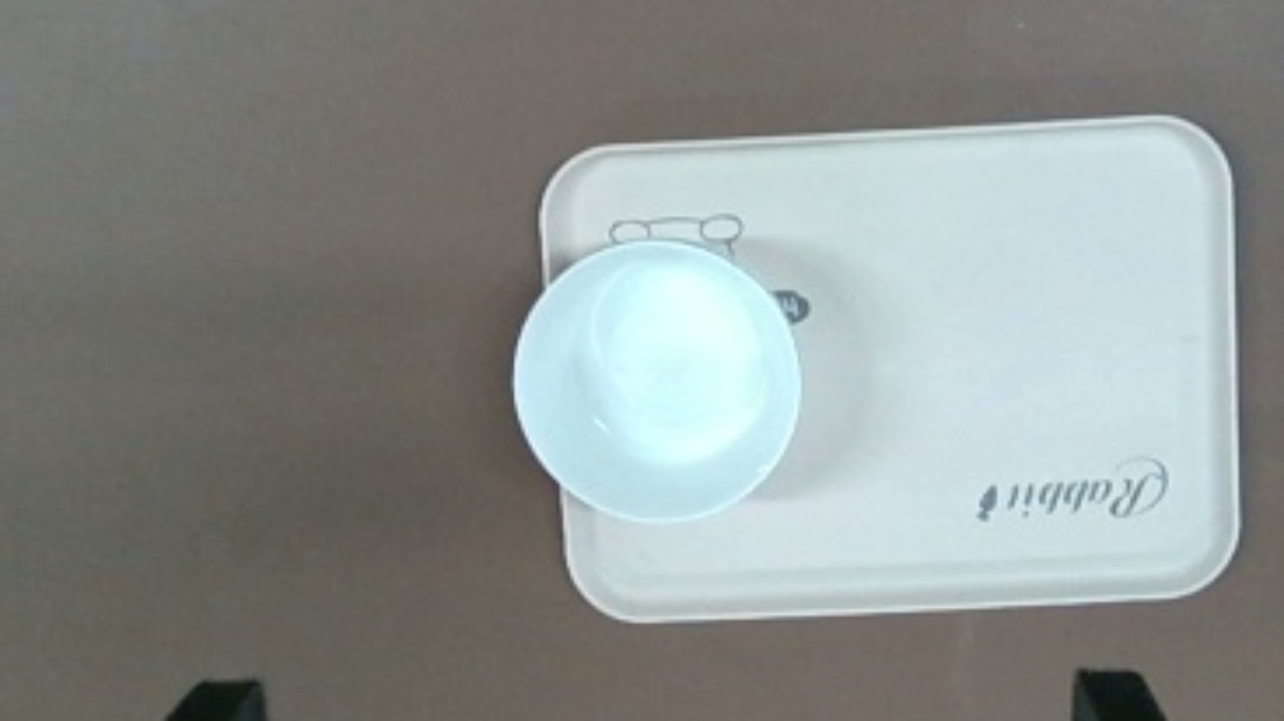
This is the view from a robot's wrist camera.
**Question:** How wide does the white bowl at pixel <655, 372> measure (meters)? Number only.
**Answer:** 0.118

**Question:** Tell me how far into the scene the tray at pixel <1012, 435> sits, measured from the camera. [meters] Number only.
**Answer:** 0.615

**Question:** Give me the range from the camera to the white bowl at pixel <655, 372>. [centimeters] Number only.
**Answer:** 60.2

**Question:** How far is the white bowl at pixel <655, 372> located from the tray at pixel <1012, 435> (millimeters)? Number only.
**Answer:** 164

